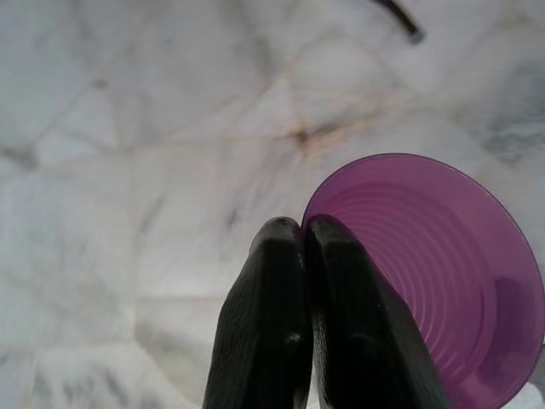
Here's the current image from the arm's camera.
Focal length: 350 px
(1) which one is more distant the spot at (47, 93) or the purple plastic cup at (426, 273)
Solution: spot at (47, 93)
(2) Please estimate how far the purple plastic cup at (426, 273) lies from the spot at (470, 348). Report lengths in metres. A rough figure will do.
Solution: 0.03
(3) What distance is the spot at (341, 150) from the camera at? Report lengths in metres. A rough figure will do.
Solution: 0.71
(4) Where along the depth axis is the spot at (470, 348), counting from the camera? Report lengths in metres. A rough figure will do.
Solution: 0.11
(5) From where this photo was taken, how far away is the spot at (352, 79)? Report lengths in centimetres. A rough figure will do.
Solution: 75
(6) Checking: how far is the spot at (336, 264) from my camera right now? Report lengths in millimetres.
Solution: 68
